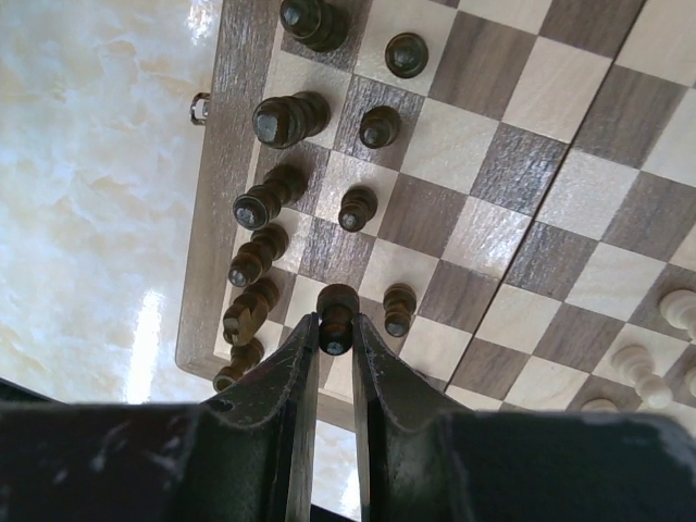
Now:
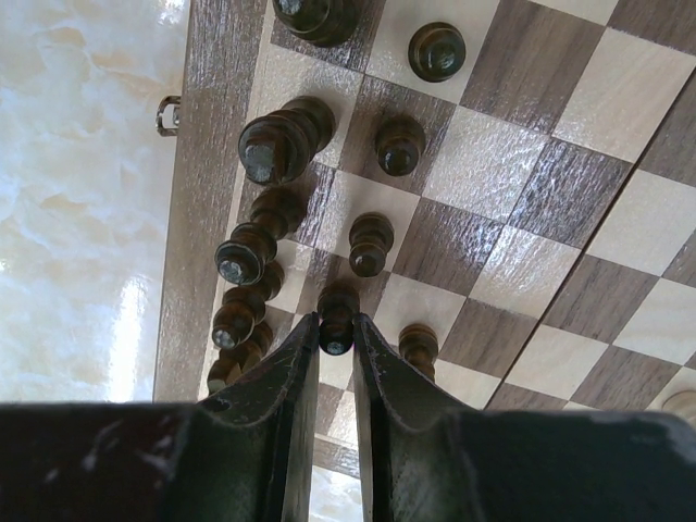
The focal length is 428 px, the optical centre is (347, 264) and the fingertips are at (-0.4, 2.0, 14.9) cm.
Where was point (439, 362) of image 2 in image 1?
[418, 318]
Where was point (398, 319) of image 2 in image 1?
[383, 279]
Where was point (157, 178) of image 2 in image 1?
[187, 163]
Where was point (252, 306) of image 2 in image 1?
[262, 256]
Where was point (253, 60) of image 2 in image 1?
[267, 63]
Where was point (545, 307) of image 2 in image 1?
[505, 268]
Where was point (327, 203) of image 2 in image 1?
[324, 178]
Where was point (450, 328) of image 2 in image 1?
[427, 287]
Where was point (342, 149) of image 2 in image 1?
[335, 133]
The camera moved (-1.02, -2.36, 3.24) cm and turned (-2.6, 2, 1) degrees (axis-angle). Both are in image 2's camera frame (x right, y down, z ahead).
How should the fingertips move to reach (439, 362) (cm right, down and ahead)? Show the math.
Match in image 1: (418, 318)
Lens distortion: small
Corrected for the turn = (418, 318) rotated by (2.6, -2, -1) degrees = (403, 297)
Parallax in y = 297 - 362 = -65 px
Pixels from centre = 297 - 264 = 33 px
Depth = (focal length * move down - pixels from centre * move ahead) / parallax = (428 * (-2.36) - 33 * 3.24) / (-65) = (-1010.08 - 106.92) / (-65) = -1117 / (-65) = 17.2 cm
Right of the camera = (x - centre x) * depth / focal length = (439 - 347) * 17.2 / 428 = 3.7 cm
Down from the camera = (y - centre y) * depth / focal length = (362 - 264) * 17.2 / 428 = 3.9 cm
Offset = (right, down, depth) - fingertips = (3.7, 3.9, 17.2) - (-0.4, 2.0, 14.9) = (4.1, 1.9, 2.3) cm
Would the fingertips close on that exact spot? no
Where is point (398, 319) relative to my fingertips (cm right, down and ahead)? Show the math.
Match in image 1: (383, 279)
Lens distortion: small
Corrected for the turn = (383, 279) rotated by (2.6, -2, -1) degrees = (368, 259)
Parallax in y = 259 - 319 = -60 px
Pixels from centre = 259 - 264 = -5 px
Depth = (focal length * move down - pixels from centre * move ahead) / parallax = (428 * (-2.36) - (-5) * 3.24) / (-60) = (-1010.08 - (-16.2)) / (-60) = -993.88 / (-60) = 16.6 cm
Right of the camera = (x - centre x) * depth / focal length = (398 - 347) * 16.6 / 428 = 2.0 cm
Down from the camera = (y - centre y) * depth / focal length = (319 - 264) * 16.6 / 428 = 2.1 cm
Offset = (right, down, depth) - fingertips = (2.0, 2.1, 16.6) - (-0.4, 2.0, 14.9) = (2.4, 0.1, 1.7) cm
Would the fingertips close on that exact spot? maybe
